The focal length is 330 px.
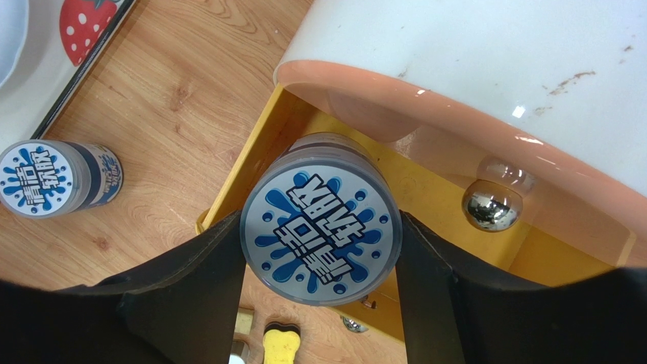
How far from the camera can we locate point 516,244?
0.256m

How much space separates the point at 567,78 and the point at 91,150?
1.122ft

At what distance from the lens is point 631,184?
95mm

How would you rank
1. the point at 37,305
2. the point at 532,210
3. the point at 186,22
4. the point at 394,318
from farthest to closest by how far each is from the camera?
1. the point at 186,22
2. the point at 394,318
3. the point at 532,210
4. the point at 37,305

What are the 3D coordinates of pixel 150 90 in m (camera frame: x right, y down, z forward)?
(-0.173, -0.091, 0.325)

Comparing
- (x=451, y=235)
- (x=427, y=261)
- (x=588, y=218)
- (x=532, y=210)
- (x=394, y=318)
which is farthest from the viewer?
(x=451, y=235)

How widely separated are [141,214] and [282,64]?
0.860 ft

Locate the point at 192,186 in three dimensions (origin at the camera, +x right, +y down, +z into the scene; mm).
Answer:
(-135, 4, 334)

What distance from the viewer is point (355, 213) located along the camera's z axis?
0.400 ft

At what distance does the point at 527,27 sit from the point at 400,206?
0.165 m

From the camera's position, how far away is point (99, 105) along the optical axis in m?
0.322

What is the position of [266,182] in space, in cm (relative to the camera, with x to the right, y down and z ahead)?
(-2.1, 0.0, 12.3)

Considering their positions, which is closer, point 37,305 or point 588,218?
point 37,305

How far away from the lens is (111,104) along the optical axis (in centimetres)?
32.3

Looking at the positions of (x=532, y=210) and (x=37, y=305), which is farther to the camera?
(x=532, y=210)

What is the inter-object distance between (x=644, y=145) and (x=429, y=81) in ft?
0.205

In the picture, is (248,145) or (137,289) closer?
(137,289)

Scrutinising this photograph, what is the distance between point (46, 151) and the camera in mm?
256

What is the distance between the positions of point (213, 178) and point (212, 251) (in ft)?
0.824

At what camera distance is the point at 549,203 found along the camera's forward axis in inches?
4.95

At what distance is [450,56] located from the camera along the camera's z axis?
3.88 inches

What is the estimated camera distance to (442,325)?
0.081 m

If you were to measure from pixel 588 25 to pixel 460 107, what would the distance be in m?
0.042
